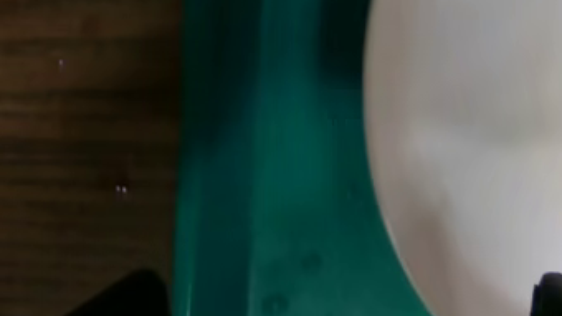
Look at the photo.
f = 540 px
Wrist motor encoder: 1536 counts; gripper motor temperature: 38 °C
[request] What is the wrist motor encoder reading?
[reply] The wrist motor encoder reads 1536 counts.
[request] Which is nearer to us in this shot, the spot at pixel (559, 124) or the spot at pixel (245, 262)?
[reply] spot at pixel (559, 124)
[request] what depth is the spot at pixel (142, 35) at
[m] No need to be exact. Leave out the unit.
[reply] 0.13
[request] what depth is the turquoise plastic tray seen at (207, 123) at
[m] No need to be exact. Leave out the unit.
[reply] 0.13
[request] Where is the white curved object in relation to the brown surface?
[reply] The white curved object is to the right of the brown surface, with a green area between them.
[request] Looking at this photo, what's the depth of the spot at pixel (557, 174), in m? No need to be exact. Leave out the unit.
[reply] 0.13
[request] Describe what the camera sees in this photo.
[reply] A green tray with a raised edge runs down the middle of the view, and a large, smooth white object with a curved edge fills much of the right side. On the left is a dark brown surface with a wood-like grain. The image is blurry, and dark shapes show at the bottom left and bottom right corners.
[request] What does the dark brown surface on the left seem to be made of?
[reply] Wood, or something wood-look
